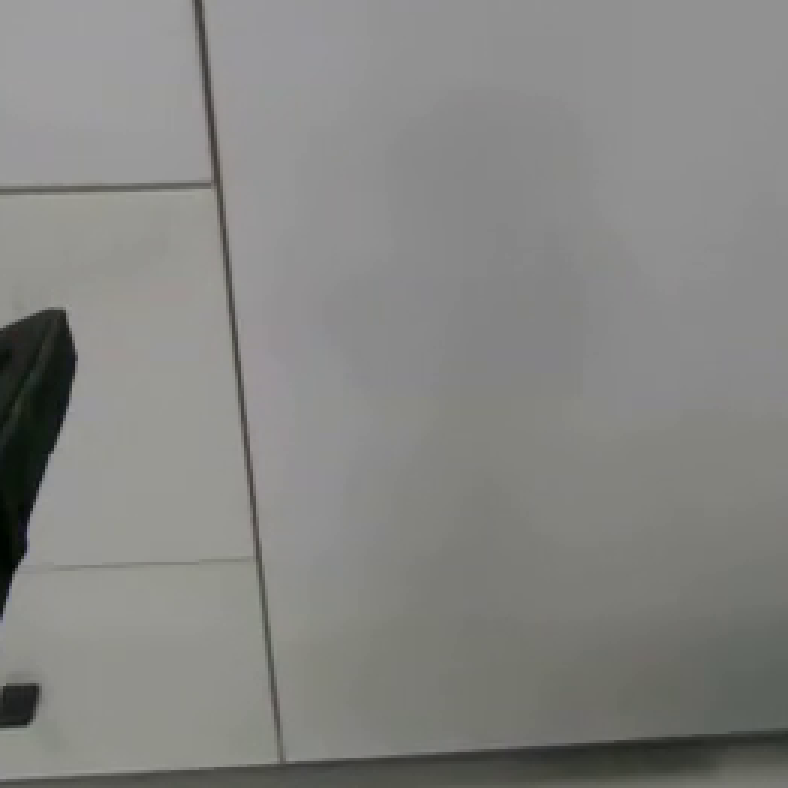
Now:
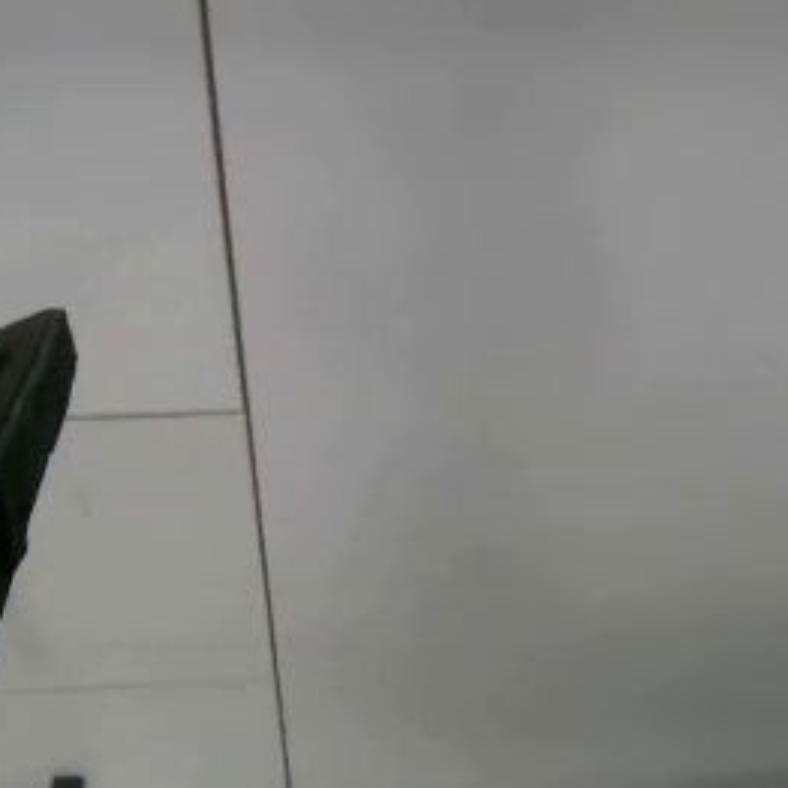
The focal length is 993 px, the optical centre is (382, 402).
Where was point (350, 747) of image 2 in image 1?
[345, 652]
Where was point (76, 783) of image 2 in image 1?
[30, 692]
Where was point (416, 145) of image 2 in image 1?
out of view
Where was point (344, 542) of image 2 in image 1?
[337, 379]
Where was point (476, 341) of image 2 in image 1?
[499, 93]
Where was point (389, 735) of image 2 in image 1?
[390, 637]
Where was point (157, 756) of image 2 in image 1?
[123, 660]
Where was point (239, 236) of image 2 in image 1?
out of view
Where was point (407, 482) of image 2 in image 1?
[413, 296]
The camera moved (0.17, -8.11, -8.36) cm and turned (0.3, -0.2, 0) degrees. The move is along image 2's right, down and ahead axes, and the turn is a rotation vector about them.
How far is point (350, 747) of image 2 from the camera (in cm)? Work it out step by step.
Match in image 1: (345, 652)
Lens distortion: small
With the camera's turn undone = (345, 652) rotated by (-0.3, 0.2, 0) degrees = (348, 658)
Shift in y = 658 - 747 = -89 px
Pixels from centre = 658 - 402 = 256 px
Depth = (focal length · move down - pixels from centre · move ahead) / shift = (993 · (-8.11) - 256 · (-8.36)) / (-89) = (-8053.23 - (-2140.16)) / (-89) = -5913.07 / (-89) = 66.4 cm
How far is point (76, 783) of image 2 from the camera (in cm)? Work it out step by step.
Match in image 1: (30, 692)
Lens distortion: small
With the camera's turn undone = (30, 692) rotated by (-0.3, 0.2, 0) degrees = (33, 697)
Shift in y = 697 - 783 = -86 px
Pixels from centre = 697 - 402 = 295 px
Depth = (focal length · move down - pixels from centre · move ahead) / shift = (993 · (-8.11) - 295 · (-8.36)) / (-86) = (-8053.23 - (-2466.2)) / (-86) = -5587.03 / (-86) = 65.0 cm
